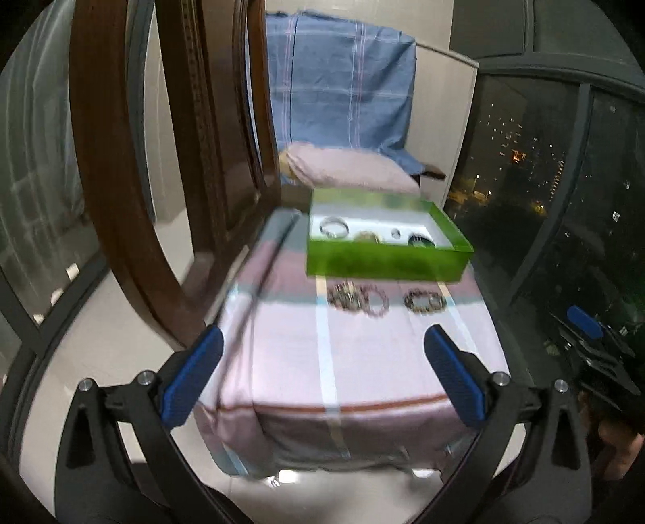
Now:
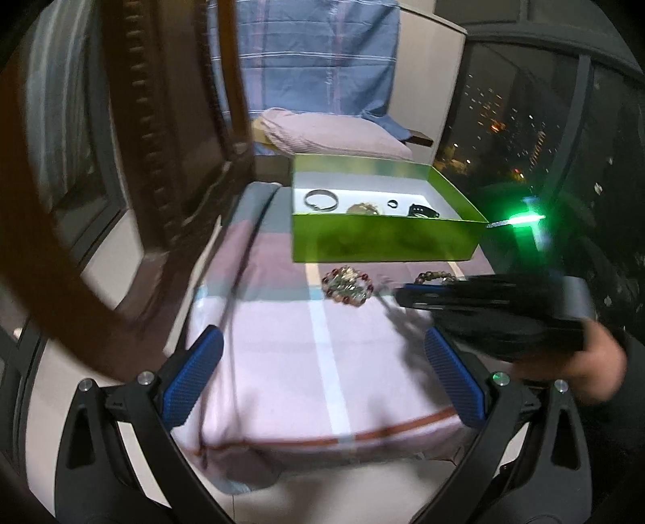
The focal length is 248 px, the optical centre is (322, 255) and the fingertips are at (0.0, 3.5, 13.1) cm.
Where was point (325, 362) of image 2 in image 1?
[323, 352]
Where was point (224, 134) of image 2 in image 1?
[255, 166]
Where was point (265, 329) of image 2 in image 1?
[280, 323]
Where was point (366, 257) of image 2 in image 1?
[366, 275]
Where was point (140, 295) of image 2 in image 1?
[194, 285]
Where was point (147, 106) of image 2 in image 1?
[202, 135]
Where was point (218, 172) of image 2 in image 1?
[251, 201]
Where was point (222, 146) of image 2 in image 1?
[254, 177]
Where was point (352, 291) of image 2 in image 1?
[350, 300]
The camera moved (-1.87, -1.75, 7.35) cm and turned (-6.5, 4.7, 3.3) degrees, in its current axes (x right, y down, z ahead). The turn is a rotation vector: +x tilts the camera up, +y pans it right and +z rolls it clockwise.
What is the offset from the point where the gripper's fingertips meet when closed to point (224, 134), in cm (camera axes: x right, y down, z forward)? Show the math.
In image 1: (255, 166)
Lens distortion: too large to triangulate
Depth by eye ≈ 26.7 cm
Right of the camera ≈ -12.3 cm
Down from the camera ≈ -15.3 cm
From the fingertips = (right, down, depth) - fingertips = (-12.3, -15.3, 26.7) - (0.0, 3.5, 13.1) = (-12.3, -18.8, 13.6) cm
Is that point where the fingertips would close? no
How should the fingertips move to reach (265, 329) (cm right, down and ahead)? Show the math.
In image 1: (280, 323)
Lens distortion: small
Corrected for the turn = (280, 323) rotated by (6.5, -4.7, -3.3) degrees = (263, 297)
Parallax in y = 297 - 329 = -32 px
Pixels from centre = 297 - 255 = 42 px
Depth = (focal length * move down - pixels from centre * move ahead) / parallax = (248 * (-1.75) - 42 * 7.35) / (-32) = (-434 - 308.7) / (-32) = -742.7 / (-32) = 23.2 cm
Right of the camera ≈ -5.6 cm
Down from the camera ≈ 7.2 cm
From the fingertips = (right, down, depth) - fingertips = (-5.6, 7.2, 23.2) - (0.0, 3.5, 13.1) = (-5.6, 3.7, 10.1) cm
Is that point where the fingertips would close? no
